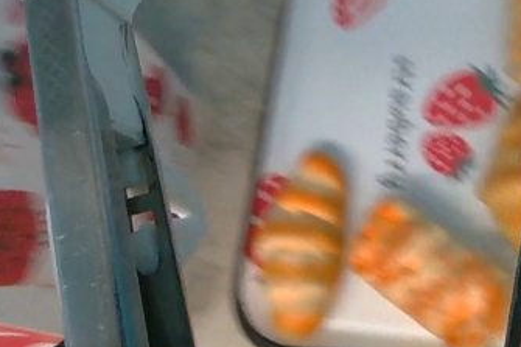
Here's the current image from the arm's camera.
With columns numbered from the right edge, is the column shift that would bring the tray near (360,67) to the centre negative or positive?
Positive
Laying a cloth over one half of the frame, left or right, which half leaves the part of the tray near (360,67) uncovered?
Left
